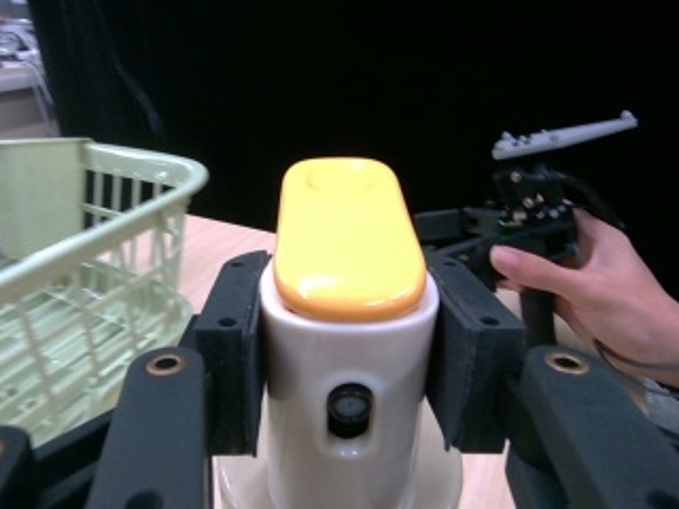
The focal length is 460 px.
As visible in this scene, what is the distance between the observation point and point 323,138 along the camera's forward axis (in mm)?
1178

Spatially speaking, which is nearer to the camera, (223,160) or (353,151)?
(353,151)

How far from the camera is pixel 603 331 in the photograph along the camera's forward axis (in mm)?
312

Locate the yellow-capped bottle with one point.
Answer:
[349,319]

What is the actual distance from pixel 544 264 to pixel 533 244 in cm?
1.8

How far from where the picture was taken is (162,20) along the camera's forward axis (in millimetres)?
1212

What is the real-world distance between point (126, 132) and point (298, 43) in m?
0.660

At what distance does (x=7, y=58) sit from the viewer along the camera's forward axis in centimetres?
156.6

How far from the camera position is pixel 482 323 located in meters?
0.078

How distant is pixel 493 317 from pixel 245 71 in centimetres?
123.2

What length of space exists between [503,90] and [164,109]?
94.4 cm

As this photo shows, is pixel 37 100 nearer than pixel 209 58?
No

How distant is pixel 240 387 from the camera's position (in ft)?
0.245

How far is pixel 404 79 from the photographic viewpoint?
103.3 cm

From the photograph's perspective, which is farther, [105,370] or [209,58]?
[209,58]

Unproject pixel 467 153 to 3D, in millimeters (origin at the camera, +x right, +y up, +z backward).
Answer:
(284, 225, -1052)

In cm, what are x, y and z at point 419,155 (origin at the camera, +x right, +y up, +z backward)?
(18.4, 23.2, -110.0)

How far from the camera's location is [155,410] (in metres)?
0.059
